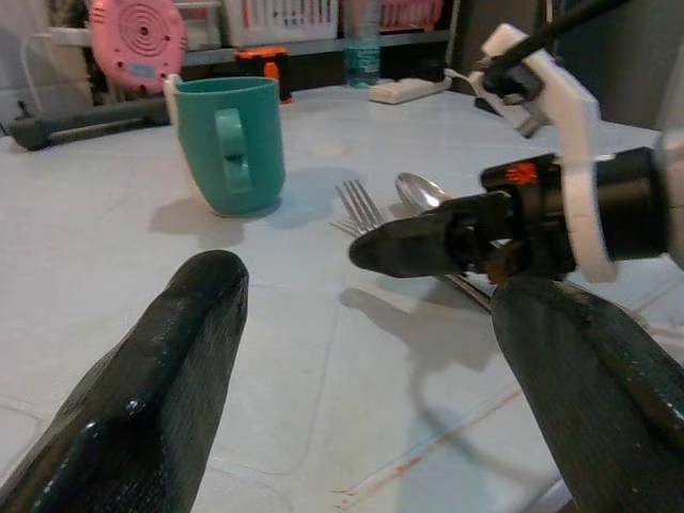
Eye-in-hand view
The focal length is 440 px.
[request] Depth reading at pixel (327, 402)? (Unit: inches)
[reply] 7.3
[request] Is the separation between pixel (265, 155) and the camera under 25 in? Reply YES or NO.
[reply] YES
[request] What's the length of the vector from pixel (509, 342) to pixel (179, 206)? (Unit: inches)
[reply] 13.0
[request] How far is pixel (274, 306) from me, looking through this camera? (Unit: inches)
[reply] 9.6
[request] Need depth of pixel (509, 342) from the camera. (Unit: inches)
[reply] 3.8
